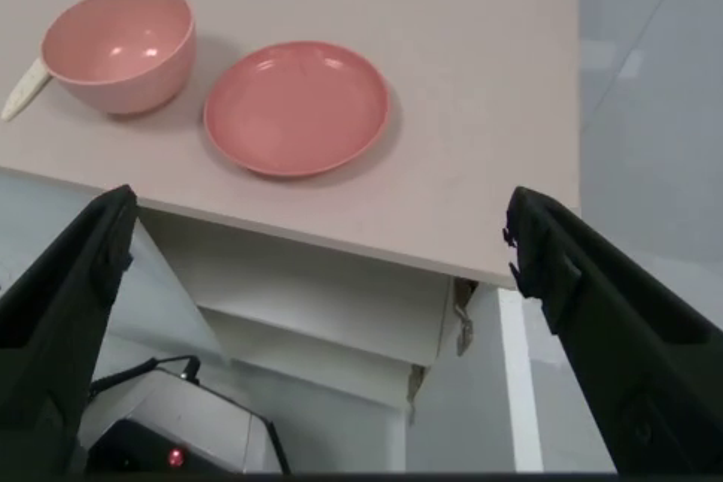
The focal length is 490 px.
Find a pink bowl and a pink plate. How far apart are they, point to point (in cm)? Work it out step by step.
Pink bowl: pixel (117, 47), depth ≈ 50.8 cm
Pink plate: pixel (295, 106), depth ≈ 47.1 cm
Offset in the image plane ≈ 20.0 cm
Depth offset = 50.8 - 47.1 = 3.7 cm
Total distance = √(offset in the image plane² + depth offset²) = √(20.0² + 3.7²) = 20.3 cm
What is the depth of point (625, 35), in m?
0.774
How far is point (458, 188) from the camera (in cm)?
39.6
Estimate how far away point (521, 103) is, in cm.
44.0
